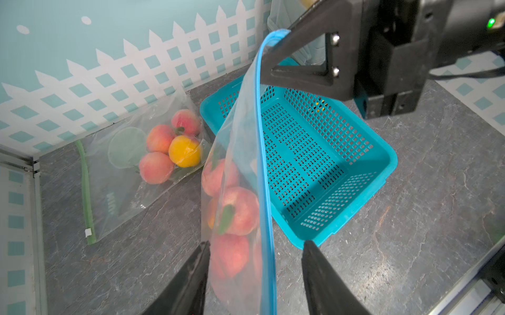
Would a gripper starting at the right edge of the image have more or less risk of hitting the bag at (x=148, y=161) than one at the left edge? less
Would the bag at (x=148, y=161) be left of centre in a horizontally flipped copy of this image? no
Which half of the photo would you search to find the part of the teal basket at (x=332, y=162), left or right? right
